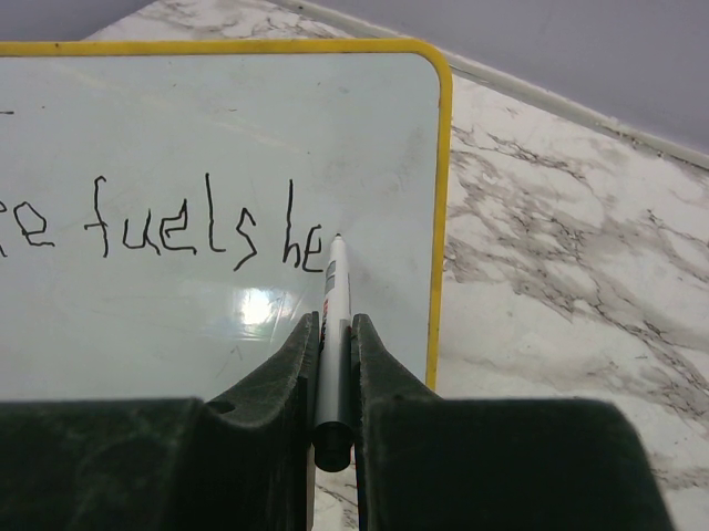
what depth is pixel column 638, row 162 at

0.42 m

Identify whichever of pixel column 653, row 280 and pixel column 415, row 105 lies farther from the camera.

Pixel column 653, row 280

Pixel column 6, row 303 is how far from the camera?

0.22 m

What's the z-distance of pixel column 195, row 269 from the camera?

0.22 m

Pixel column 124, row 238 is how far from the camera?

0.21 m

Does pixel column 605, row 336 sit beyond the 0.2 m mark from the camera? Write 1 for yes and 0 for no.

1

